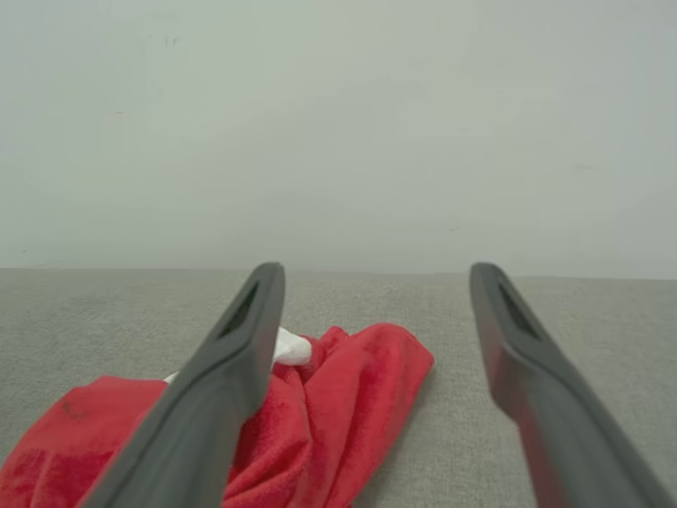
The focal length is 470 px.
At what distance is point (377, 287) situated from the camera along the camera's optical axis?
463 mm

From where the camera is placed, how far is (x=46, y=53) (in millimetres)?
696

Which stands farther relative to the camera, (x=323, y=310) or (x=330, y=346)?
(x=323, y=310)

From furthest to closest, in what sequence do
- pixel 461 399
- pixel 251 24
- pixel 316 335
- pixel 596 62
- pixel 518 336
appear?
1. pixel 251 24
2. pixel 596 62
3. pixel 316 335
4. pixel 461 399
5. pixel 518 336

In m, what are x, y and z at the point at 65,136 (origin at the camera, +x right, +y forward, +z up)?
(-0.429, 0.747, 0.185)

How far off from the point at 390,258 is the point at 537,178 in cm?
23.8

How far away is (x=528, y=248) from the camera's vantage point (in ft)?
2.118

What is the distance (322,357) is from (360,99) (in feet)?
1.352

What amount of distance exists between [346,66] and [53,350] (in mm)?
460

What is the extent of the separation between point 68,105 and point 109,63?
0.103 metres

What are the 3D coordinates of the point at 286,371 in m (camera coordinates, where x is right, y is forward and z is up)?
(-0.029, 0.262, -0.066)

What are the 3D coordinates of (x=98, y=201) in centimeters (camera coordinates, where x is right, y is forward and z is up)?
(-39.4, 78.3, 8.7)

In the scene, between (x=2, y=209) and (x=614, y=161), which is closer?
(x=614, y=161)

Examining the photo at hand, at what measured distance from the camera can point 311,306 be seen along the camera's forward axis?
43.3 cm

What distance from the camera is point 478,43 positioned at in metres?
0.557

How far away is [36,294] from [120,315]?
140mm

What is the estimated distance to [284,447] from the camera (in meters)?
0.202

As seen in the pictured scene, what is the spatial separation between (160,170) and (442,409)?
0.600m

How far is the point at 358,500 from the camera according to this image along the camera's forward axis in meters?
0.244

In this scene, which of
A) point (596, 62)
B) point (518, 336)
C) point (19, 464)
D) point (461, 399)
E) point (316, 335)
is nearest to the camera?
point (518, 336)

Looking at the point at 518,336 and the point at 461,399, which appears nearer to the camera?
the point at 518,336

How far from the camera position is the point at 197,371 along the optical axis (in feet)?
0.267

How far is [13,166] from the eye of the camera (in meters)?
0.796
